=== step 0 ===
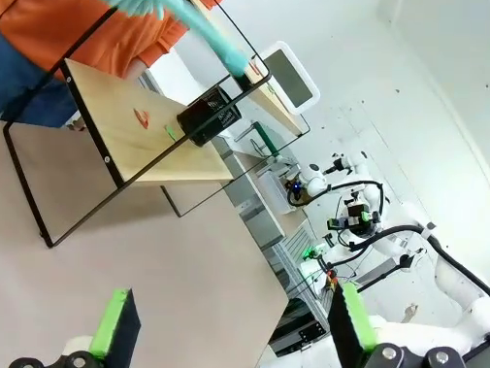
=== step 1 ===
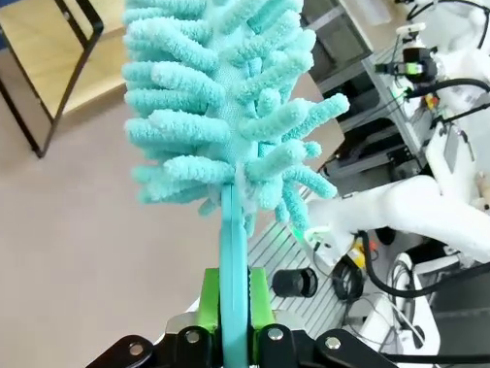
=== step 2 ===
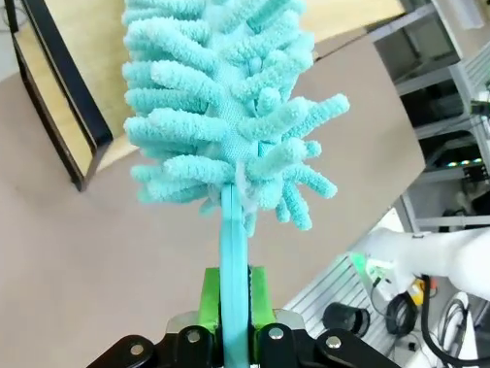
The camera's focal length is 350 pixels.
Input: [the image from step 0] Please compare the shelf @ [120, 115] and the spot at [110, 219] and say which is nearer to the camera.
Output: The shelf @ [120, 115]
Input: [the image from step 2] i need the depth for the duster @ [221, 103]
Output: About 0.12 m
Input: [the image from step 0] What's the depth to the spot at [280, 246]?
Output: About 2.12 m
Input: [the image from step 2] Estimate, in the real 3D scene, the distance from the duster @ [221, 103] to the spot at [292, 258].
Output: About 0.59 m
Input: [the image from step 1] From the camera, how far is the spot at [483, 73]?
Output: About 0.72 m
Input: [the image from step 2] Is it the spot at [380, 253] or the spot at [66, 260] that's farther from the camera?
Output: The spot at [380, 253]
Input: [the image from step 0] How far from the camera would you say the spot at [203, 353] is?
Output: About 0.58 m
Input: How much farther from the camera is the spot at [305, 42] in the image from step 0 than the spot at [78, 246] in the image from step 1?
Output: 3.02 m
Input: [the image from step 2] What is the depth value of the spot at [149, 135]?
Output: About 0.12 m
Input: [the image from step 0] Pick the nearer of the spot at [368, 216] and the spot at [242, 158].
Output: The spot at [368, 216]
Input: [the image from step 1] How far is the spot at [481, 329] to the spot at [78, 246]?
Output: About 3.33 m
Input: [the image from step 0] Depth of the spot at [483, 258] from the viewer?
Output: About 3.28 m
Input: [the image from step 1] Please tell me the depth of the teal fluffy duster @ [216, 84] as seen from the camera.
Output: About 0.12 m
